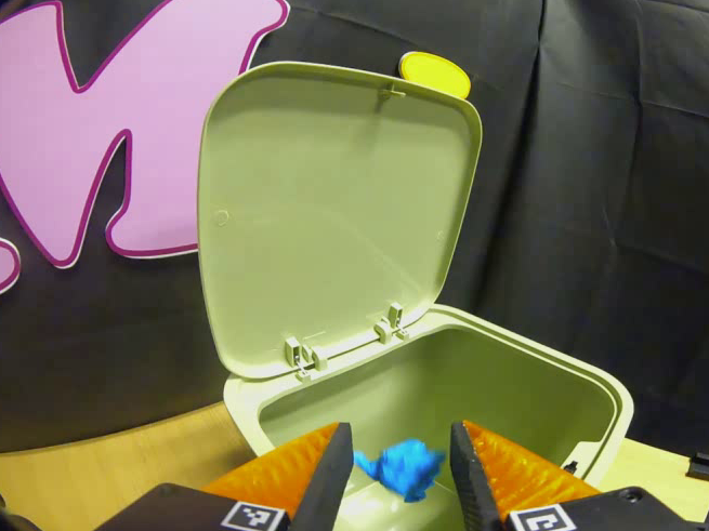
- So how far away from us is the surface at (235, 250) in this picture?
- around 162 mm
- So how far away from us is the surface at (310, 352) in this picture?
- around 214 mm
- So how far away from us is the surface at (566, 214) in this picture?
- around 678 mm
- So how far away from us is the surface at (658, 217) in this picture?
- around 519 mm
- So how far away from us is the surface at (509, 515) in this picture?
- around 55 mm
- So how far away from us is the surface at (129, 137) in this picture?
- around 233 mm
